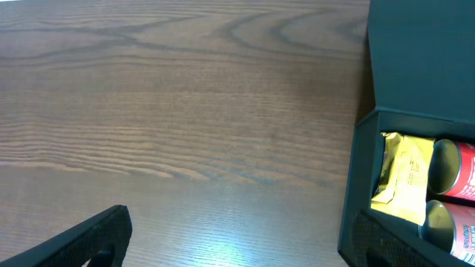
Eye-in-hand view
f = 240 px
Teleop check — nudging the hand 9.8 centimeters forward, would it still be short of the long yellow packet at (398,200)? yes
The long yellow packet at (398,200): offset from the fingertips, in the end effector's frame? Move the gripper 20.0 centimeters to the right, 13.5 centimeters down and 16.2 centimeters forward.
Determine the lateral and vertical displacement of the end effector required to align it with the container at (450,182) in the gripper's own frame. The in-plane displacement from the gripper axis to the container at (450,182) amounts to 24.1 centimeters to the right and 9.6 centimeters down.
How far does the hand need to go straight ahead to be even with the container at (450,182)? About 14.9 centimeters along the axis.
